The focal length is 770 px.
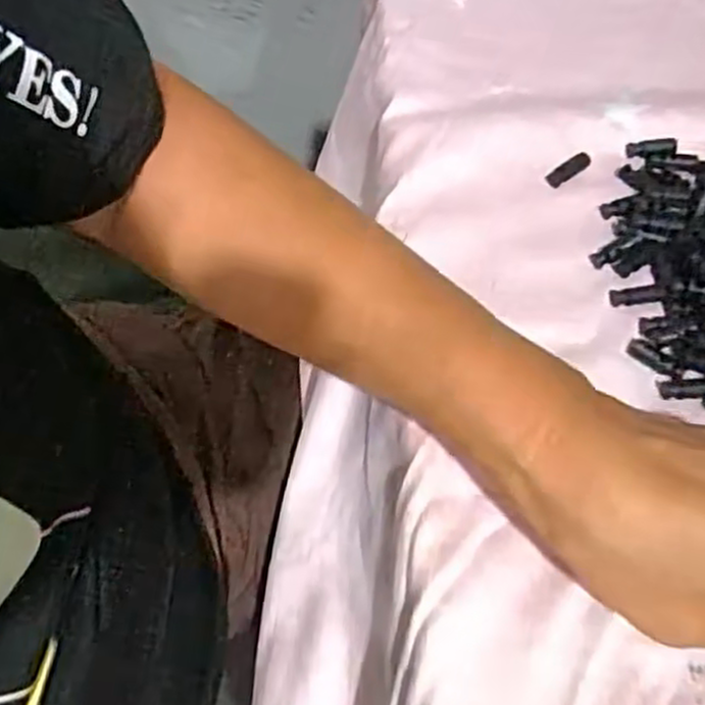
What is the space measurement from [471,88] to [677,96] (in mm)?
114

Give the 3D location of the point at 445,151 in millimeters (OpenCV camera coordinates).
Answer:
(49, -107, 408)

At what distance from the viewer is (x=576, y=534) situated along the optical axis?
0.263 metres

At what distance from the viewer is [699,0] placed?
473 millimetres

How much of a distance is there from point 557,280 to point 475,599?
15.9 cm

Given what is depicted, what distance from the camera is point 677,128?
0.421 metres

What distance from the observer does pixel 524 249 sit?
39.0cm

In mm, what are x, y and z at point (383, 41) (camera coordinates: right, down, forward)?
(18, -188, 460)

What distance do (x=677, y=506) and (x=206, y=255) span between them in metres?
0.190

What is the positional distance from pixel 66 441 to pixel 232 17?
2.104 feet

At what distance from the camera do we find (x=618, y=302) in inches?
14.75

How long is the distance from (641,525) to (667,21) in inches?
13.51

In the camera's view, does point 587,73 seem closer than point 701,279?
No

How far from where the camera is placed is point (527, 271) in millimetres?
384

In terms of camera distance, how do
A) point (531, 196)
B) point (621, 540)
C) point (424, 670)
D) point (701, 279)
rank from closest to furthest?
1. point (621, 540)
2. point (424, 670)
3. point (701, 279)
4. point (531, 196)

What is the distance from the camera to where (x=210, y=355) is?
454mm

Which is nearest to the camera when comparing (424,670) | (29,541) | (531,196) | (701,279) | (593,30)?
(29,541)

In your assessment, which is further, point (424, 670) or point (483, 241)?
point (483, 241)

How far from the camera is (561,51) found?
1.471 ft

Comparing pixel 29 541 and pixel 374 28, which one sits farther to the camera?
pixel 374 28

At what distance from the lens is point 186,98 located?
0.315 metres

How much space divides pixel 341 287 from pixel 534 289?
13.3 cm

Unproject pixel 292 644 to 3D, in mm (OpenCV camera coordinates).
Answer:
(-31, 148, 404)
